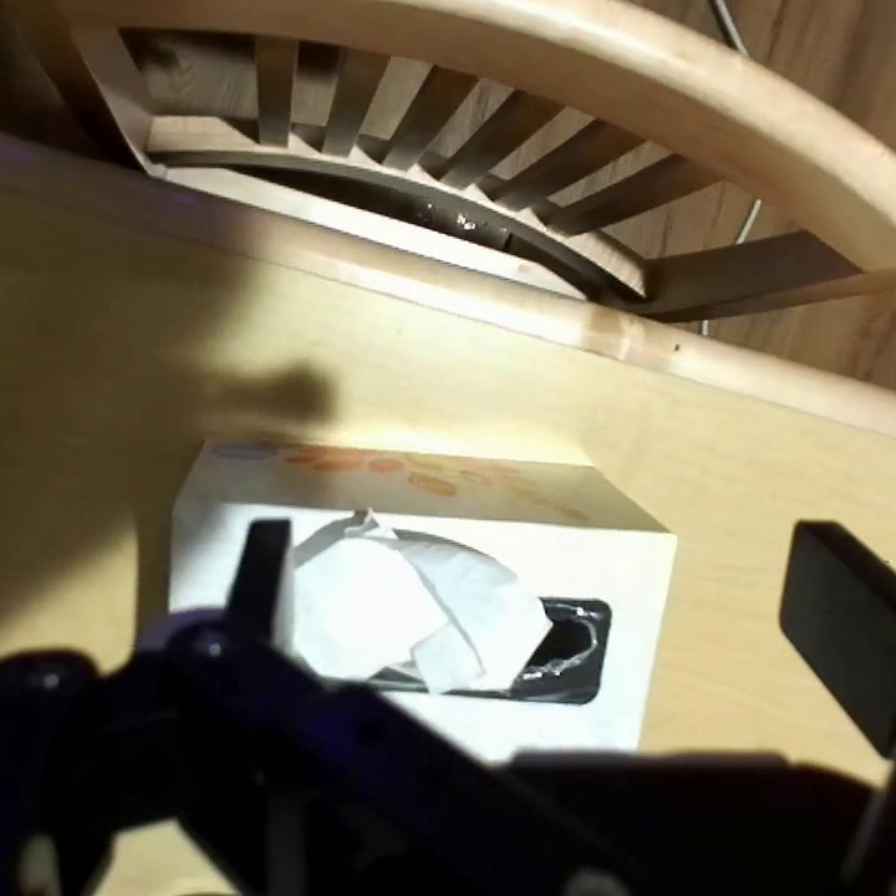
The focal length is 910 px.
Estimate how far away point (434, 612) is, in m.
0.372
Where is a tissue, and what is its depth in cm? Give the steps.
Location: (411, 605)
Edge pixels: (409, 672), (430, 535)
Span in pixels = sqrt((430 - 409)^2 + (672 - 535)^2) = 139 px
True span ≈ 6.0 cm
Depth = focal length * true span / span in pixels = 910 * 6.0 / 139 = 39.3 cm
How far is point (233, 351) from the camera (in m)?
0.498
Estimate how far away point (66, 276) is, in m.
0.482
